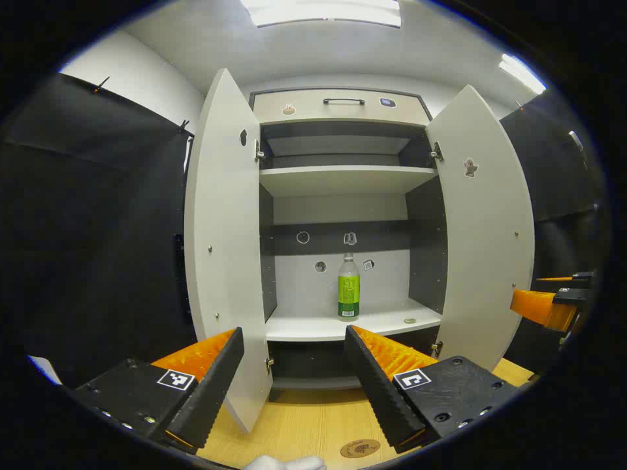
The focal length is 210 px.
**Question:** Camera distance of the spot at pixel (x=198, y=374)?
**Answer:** 73 mm

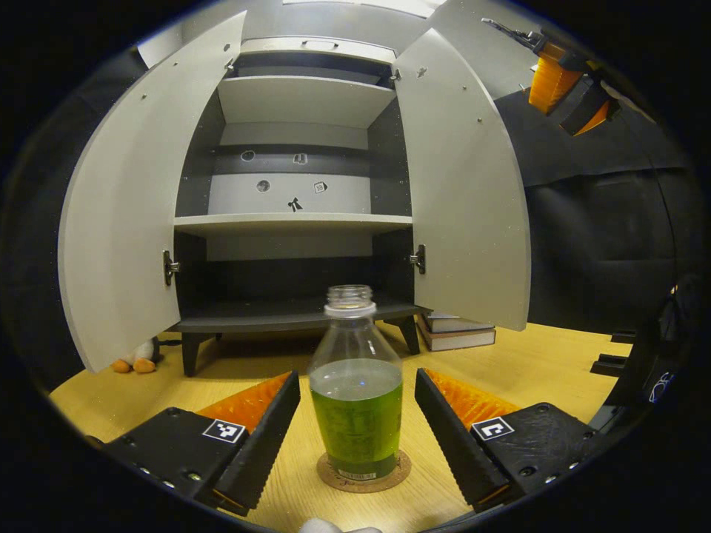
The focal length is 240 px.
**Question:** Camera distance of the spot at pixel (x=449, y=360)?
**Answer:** 432 mm

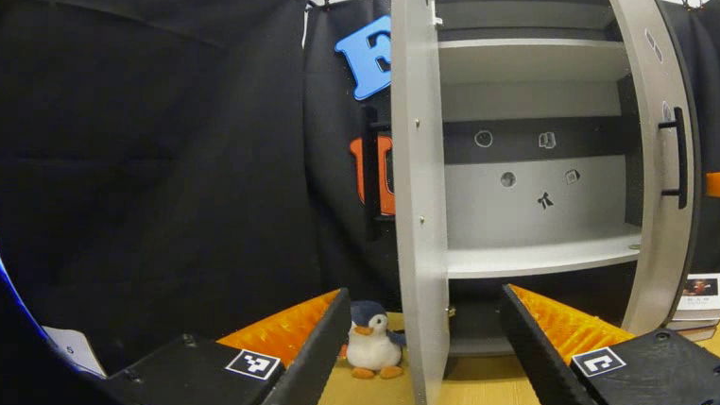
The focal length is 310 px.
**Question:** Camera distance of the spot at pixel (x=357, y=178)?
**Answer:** 1113 mm

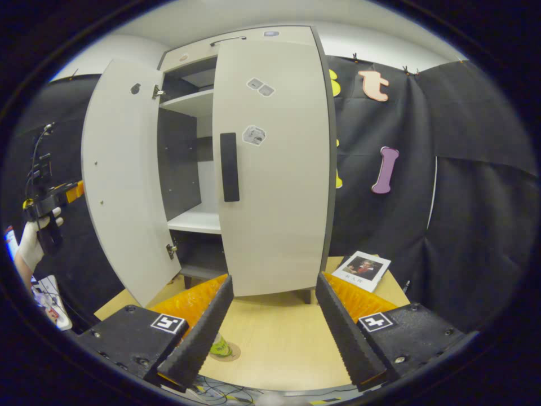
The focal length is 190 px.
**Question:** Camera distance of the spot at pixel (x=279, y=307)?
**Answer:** 530 mm

